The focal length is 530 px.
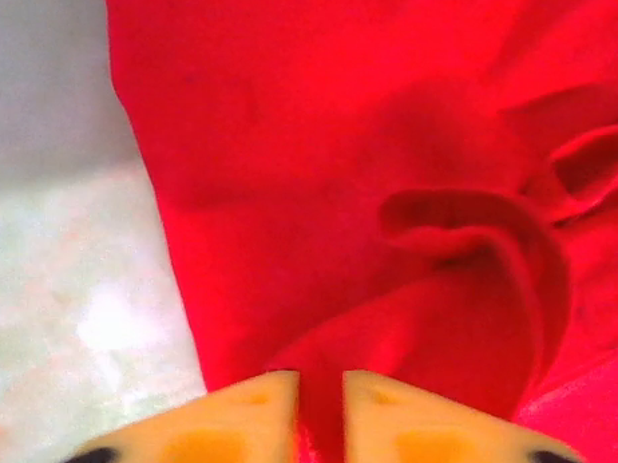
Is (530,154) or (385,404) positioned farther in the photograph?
(530,154)

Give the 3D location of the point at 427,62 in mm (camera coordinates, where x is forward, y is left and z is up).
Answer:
(134, -31, 44)

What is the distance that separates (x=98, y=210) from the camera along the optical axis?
134mm

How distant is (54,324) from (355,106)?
96mm

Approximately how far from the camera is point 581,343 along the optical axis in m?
0.159

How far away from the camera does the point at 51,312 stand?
0.137m

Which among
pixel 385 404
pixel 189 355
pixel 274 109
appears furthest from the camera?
pixel 189 355

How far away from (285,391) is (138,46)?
8.7cm

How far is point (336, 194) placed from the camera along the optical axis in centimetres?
13.4

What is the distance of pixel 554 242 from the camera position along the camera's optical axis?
0.456 feet

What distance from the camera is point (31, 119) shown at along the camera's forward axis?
0.125 meters

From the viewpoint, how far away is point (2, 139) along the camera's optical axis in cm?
12.4

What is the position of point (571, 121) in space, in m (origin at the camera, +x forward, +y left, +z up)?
(0.146, -0.075, 0.031)

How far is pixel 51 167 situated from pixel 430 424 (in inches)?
4.20

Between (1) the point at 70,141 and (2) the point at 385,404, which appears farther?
(1) the point at 70,141

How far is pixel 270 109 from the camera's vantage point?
127 millimetres

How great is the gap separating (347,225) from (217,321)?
0.042 m

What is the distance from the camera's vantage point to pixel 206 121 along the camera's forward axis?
0.411ft

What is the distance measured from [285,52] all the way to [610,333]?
0.421 feet

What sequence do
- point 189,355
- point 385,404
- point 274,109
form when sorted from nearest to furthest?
point 385,404, point 274,109, point 189,355

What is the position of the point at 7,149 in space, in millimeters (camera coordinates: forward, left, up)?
(125, 73, 20)
